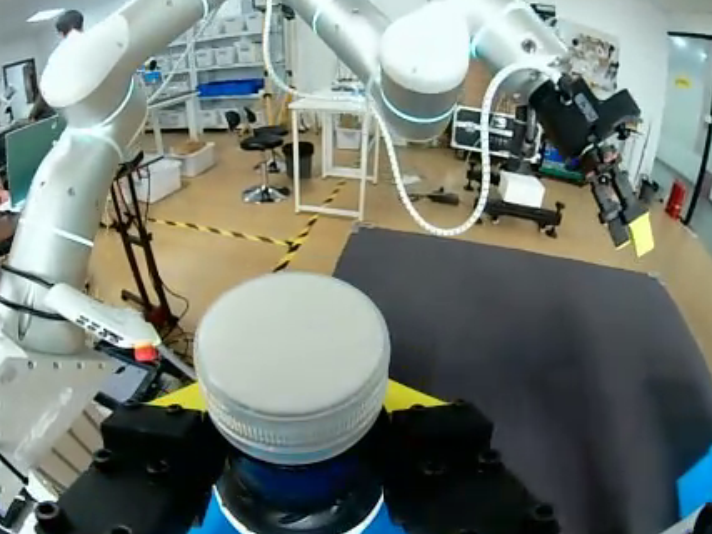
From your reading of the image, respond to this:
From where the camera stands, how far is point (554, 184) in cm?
319.0

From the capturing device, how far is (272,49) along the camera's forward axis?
3.296m

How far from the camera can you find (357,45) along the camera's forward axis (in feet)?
1.314

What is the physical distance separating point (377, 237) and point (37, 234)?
0.524 metres

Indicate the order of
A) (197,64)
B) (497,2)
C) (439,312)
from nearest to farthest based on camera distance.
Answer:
(497,2)
(439,312)
(197,64)

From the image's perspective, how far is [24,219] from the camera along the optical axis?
0.290 m

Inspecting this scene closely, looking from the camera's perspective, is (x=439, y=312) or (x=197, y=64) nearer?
(x=439, y=312)

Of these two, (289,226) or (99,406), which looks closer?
(99,406)

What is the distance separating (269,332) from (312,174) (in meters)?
2.920

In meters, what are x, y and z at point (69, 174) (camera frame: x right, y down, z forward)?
(-0.356, -0.115, 0.323)

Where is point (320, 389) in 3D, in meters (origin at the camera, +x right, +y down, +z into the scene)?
(-0.006, 0.024, 0.065)

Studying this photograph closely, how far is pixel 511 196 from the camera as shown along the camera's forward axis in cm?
228.2

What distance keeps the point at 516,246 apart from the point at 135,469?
93.86 inches

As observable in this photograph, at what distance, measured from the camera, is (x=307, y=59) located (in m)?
3.534

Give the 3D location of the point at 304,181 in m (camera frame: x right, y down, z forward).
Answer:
(-0.408, -0.689, 2.752)

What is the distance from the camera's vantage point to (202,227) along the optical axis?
6.851ft

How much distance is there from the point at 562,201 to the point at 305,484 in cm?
345.9

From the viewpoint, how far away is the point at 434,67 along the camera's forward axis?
0.313 metres

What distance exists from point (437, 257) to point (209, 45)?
14.069 feet

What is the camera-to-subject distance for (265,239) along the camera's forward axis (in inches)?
78.43

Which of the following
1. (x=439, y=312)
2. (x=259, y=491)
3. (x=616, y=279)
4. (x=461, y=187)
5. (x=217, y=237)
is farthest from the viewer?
(x=461, y=187)

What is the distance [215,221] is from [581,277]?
82.94 inches

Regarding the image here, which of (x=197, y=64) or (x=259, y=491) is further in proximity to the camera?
(x=197, y=64)
